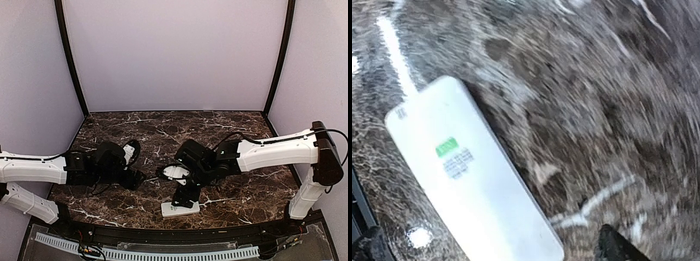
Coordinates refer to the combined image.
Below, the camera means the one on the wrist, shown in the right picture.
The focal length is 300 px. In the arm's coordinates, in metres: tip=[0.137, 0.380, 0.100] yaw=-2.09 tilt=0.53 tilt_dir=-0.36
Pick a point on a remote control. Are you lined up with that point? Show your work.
Remote control: at (473, 183)
Where the gripper would land: (502, 191)
Error right in the picture ≈ -0.016 m
Error up in the picture ≈ 0.004 m
Picture right, in the arm's axes = (cos(yaw), sin(yaw)) = (cos(-2.09), sin(-2.09)) = (-0.496, -0.868)
Picture up, in the arm's axes = (-sin(yaw), cos(yaw)) = (0.868, -0.496)
Move = error right * picture right + error up * picture up = -0.016 * (-0.496, -0.868) + 0.004 * (0.868, -0.496) = (0.011, 0.012) m
New position = tip + move = (0.137, 0.380) + (0.011, 0.012) = (0.148, 0.392) m
Distance to move = sqrt(0.011^2 + 0.012^2) = 0.016 m
Lined up (within 0.02 m)? 0.016 < 0.02, so yes
